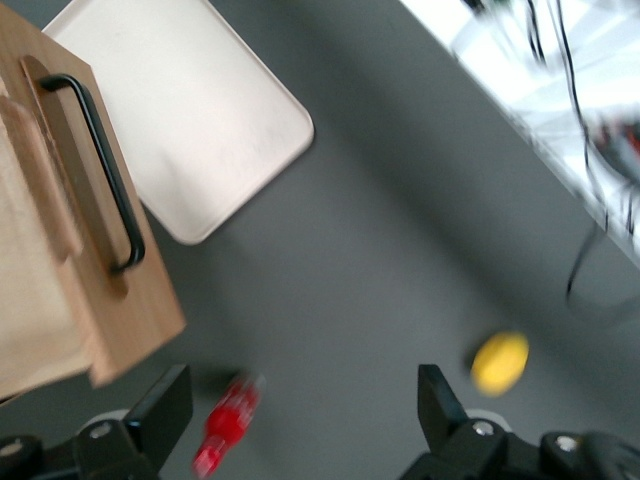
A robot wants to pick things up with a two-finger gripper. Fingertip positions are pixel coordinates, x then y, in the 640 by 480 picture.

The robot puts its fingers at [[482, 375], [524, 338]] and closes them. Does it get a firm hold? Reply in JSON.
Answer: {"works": false, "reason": "finger_hits_object"}

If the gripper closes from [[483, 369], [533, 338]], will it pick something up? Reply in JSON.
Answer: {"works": false, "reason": "finger_hits_object"}

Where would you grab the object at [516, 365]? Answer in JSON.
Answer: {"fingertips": [[483, 339], [517, 379]]}

